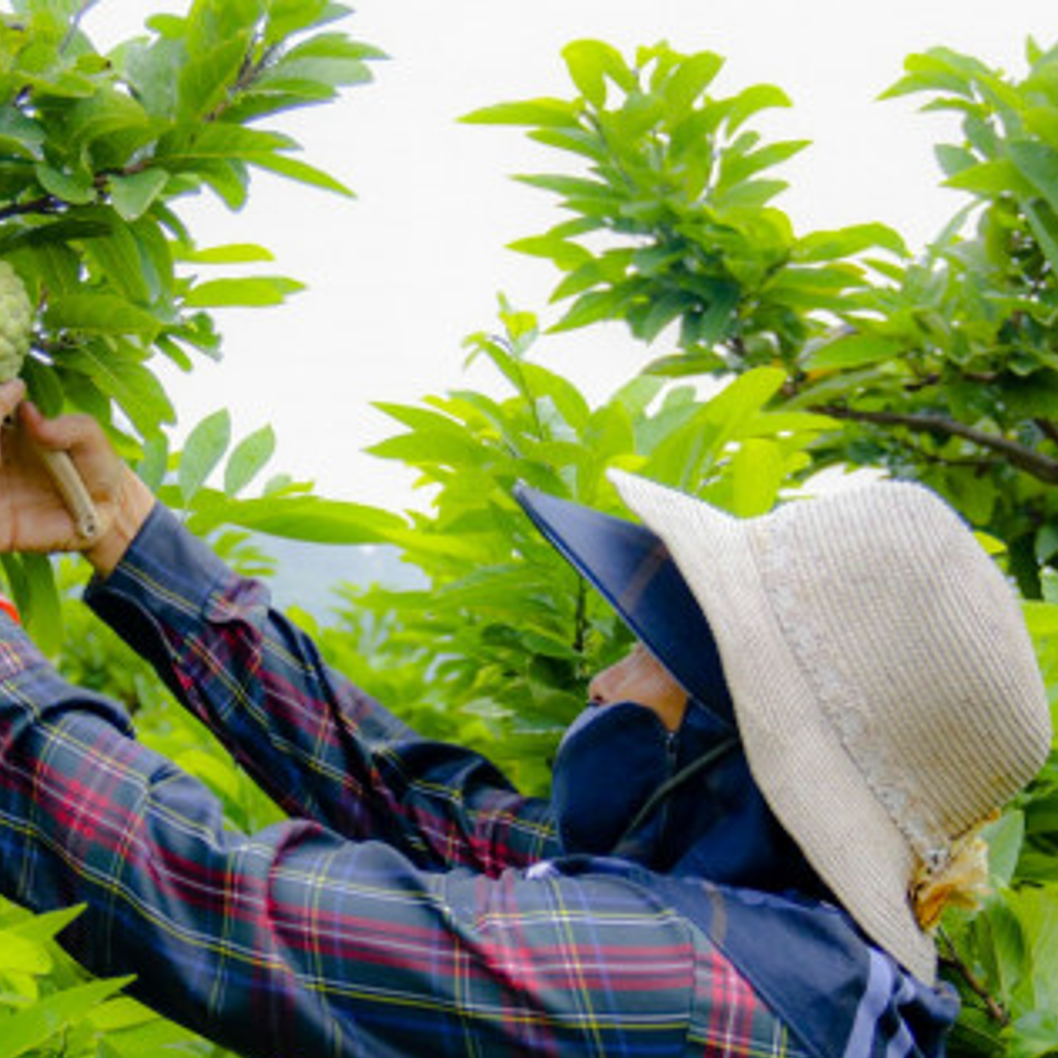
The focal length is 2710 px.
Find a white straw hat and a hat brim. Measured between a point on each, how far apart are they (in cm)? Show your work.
White straw hat: at (868, 681), depth ≈ 163.6 cm
Hat brim: at (788, 721), depth ≈ 163.2 cm
Gap in the image plane ≈ 5.5 cm
Depth gap = 163.6 - 163.2 = 0.4 cm
Straight-line distance = sqrt(gap in the image plane^2 + depth gap^2) = sqrt(5.5^2 + 0.4^2) = 5.5 cm
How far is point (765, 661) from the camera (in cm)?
163.9
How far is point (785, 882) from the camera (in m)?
1.683
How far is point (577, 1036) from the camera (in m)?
1.548
